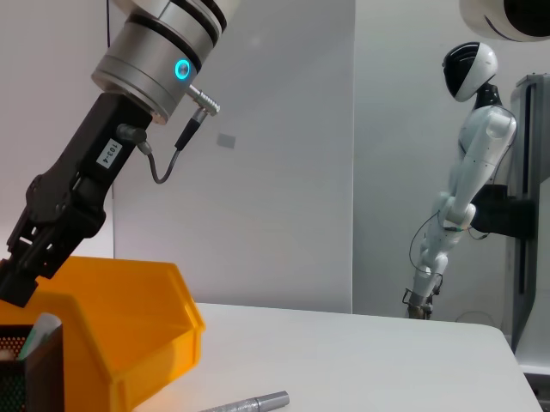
farther item, the surface at (546, 180) vs the surface at (309, 95): the surface at (546, 180)
camera-to-surface at (198, 223) distance: 33 inches
the surface at (80, 27) camera range: 31 inches
